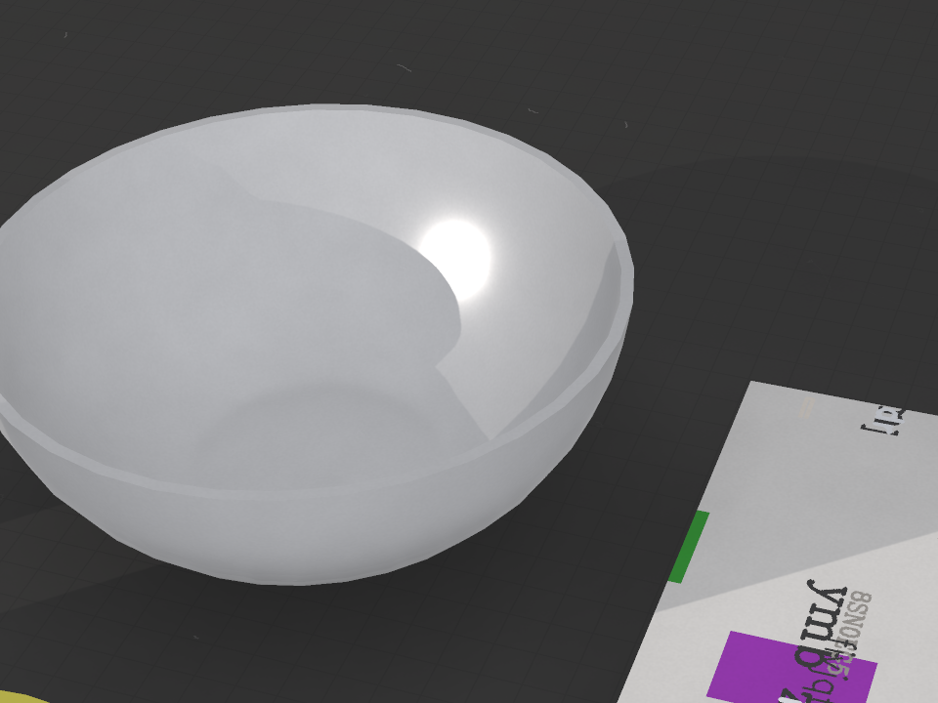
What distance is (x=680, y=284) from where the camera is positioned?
2.083 feet

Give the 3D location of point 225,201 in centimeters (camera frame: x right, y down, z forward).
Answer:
(-6.4, -3.9, 60.5)

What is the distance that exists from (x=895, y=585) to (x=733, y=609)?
36 millimetres

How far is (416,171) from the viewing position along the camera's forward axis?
0.602 m

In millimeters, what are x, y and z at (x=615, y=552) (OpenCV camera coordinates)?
(35, 48, 550)

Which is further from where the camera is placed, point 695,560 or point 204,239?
point 204,239

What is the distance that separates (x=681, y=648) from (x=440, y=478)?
0.062 meters

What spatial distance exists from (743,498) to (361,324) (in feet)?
0.433

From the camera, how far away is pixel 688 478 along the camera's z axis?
0.570m

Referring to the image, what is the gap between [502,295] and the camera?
592mm

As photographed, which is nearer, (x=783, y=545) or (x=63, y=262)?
(x=783, y=545)

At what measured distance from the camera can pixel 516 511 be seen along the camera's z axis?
1.846 feet

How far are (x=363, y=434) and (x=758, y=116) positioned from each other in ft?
0.627

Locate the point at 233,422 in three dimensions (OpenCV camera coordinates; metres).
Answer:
(-0.060, 0.018, 0.587)

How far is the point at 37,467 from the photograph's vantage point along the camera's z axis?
1.661 feet

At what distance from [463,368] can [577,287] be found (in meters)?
0.042

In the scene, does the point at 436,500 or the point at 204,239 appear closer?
the point at 436,500

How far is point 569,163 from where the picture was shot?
0.685 meters

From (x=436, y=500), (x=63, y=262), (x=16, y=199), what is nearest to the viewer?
(x=436, y=500)

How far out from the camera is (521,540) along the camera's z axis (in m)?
0.554

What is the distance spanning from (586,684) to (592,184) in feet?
0.667

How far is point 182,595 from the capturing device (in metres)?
0.543

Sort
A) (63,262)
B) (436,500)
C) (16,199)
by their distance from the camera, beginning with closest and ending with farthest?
1. (436,500)
2. (63,262)
3. (16,199)
